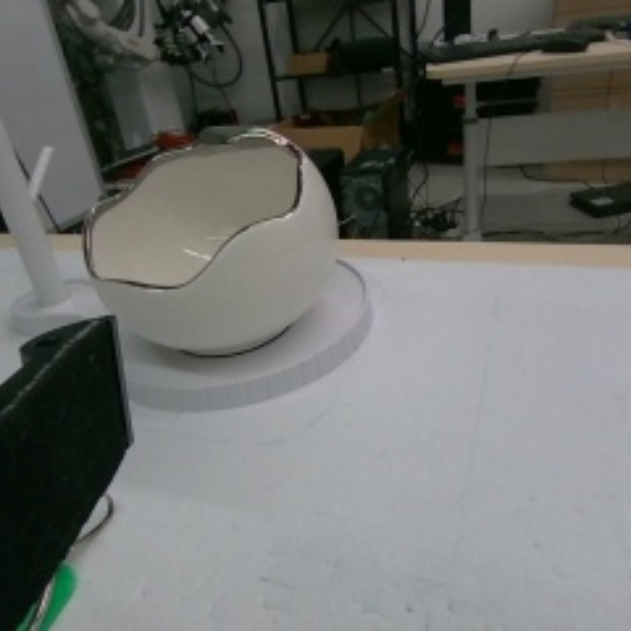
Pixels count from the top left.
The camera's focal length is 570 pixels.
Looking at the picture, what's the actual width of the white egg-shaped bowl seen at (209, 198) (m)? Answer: 0.122 metres
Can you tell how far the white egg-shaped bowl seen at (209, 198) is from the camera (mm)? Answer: 349 millimetres
